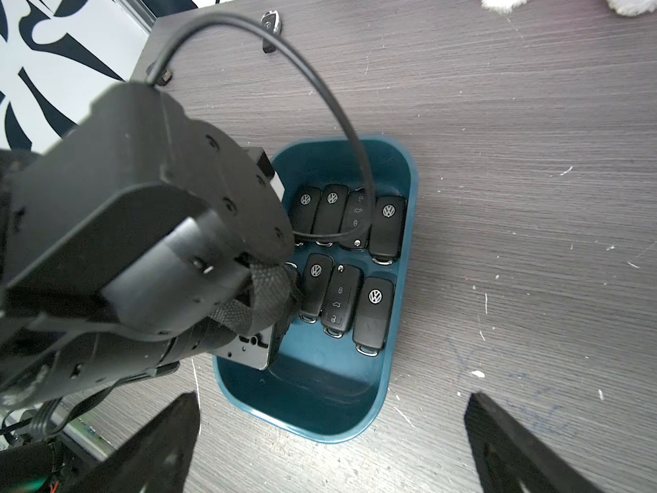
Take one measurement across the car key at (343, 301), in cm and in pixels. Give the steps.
Physical size ≈ 3.1 cm
Edge pixels: (325, 297), (354, 304)
Size in the image = √((354 - 325)² + (304 - 297)²) = 30 px
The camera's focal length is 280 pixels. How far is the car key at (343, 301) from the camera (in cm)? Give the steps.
Depth = focal length × physical size / size in the image = 280 × 3.1 / 30 = 28.9 cm
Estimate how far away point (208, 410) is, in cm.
32.1
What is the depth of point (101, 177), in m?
0.065
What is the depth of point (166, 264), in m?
0.078
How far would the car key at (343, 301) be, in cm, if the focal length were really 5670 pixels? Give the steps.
Depth = focal length × physical size / size in the image = 5670 × 3.1 / 30 = 585.9 cm
